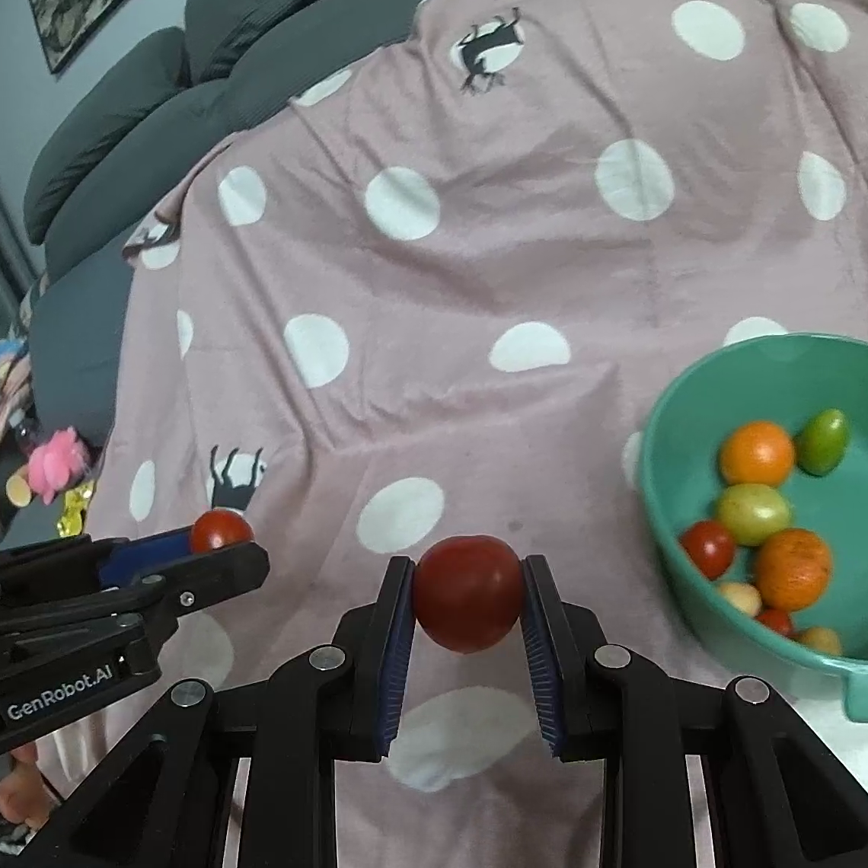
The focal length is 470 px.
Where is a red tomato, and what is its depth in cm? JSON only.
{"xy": [467, 591], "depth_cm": 10.3}
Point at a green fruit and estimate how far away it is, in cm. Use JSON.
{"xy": [751, 512], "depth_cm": 20.7}
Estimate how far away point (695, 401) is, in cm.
23.3
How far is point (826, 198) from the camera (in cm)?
29.6
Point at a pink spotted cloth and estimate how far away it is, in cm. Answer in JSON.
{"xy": [421, 309], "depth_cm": 41.5}
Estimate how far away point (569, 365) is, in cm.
35.6
